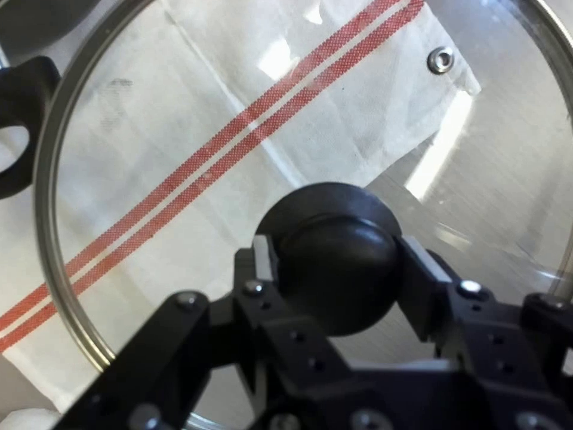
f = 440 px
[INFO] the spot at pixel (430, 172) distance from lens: 313mm
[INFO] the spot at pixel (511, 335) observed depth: 103mm
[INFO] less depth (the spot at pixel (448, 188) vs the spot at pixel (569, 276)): The spot at pixel (569, 276)
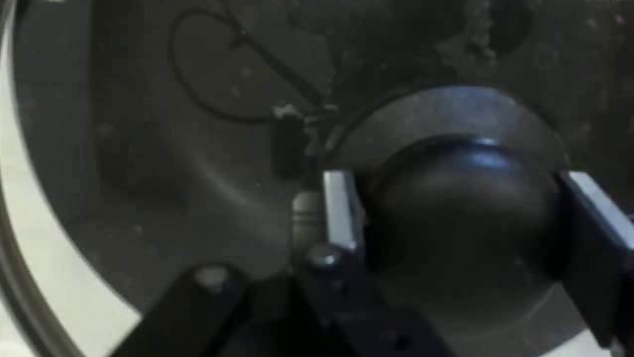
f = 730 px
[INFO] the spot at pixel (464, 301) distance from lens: 161mm
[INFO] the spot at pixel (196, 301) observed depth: 112mm
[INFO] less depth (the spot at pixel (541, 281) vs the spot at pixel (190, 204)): The spot at pixel (541, 281)
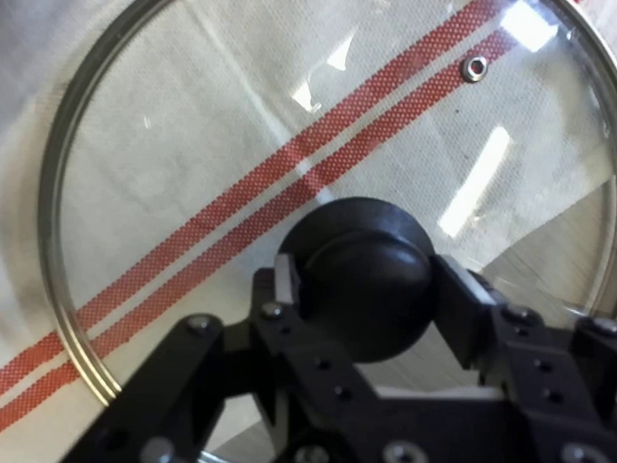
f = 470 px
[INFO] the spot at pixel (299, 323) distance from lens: 119mm
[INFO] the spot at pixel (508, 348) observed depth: 108mm
